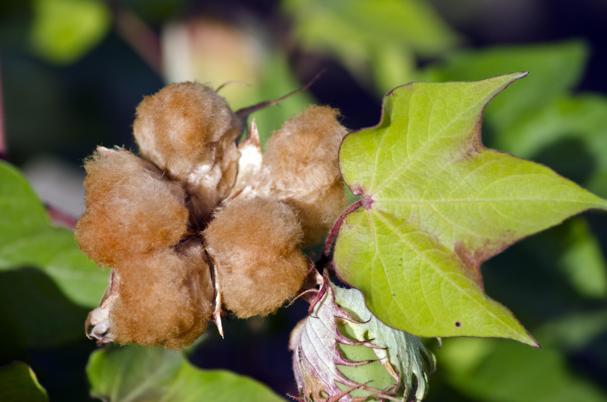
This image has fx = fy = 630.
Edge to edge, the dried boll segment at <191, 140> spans 2.7 cm.
